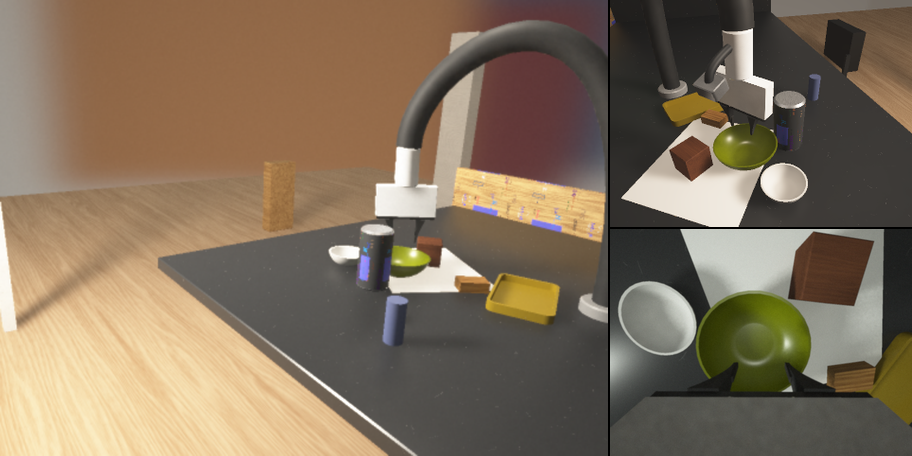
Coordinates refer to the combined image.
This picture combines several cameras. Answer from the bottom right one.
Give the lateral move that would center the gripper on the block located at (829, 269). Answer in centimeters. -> 6.2 cm right
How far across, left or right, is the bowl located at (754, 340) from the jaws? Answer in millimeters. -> 11 mm left
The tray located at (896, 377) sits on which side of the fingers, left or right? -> Right
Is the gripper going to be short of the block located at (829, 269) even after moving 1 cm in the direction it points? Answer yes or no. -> Yes
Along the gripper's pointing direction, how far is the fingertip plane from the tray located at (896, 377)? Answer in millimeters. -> 82 mm
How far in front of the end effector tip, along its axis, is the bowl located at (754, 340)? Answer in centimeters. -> 6.8 cm
